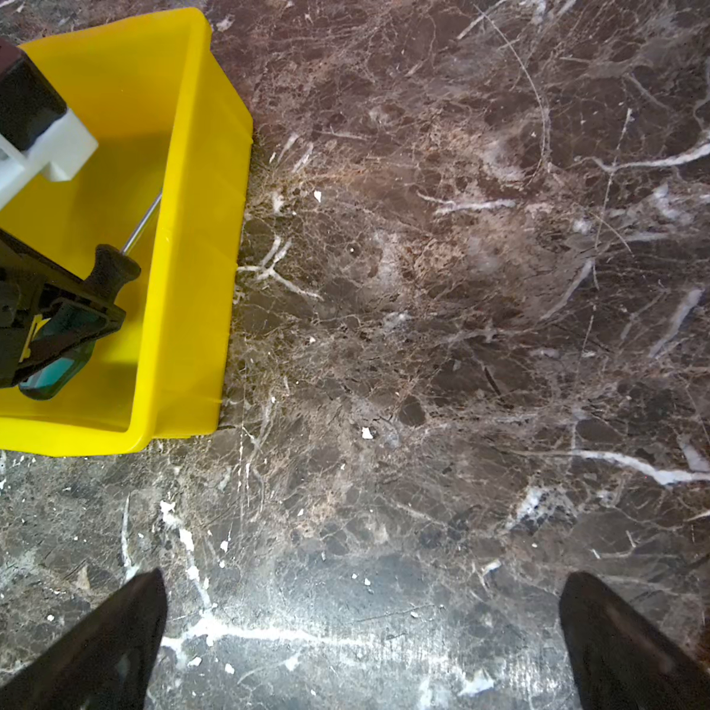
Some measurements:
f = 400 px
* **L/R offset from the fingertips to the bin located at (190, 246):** 94 mm to the left
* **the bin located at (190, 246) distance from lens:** 226 mm
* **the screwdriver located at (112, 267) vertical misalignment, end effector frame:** 25 mm up
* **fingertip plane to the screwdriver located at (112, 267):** 189 mm
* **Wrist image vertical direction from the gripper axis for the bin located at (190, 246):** up
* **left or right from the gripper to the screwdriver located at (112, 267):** left
